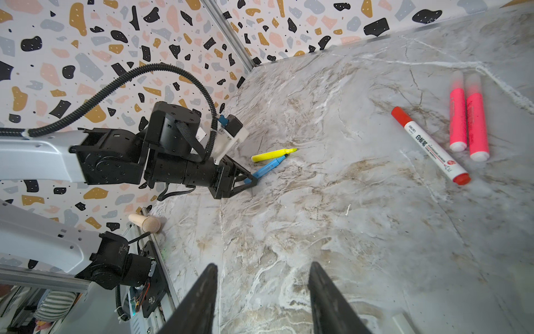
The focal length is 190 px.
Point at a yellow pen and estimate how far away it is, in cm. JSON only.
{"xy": [279, 153], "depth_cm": 42.3}
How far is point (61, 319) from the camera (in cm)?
62.8
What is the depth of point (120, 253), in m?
0.416
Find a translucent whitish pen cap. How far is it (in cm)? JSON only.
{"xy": [473, 84], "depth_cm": 26.4}
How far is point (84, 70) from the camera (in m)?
0.557
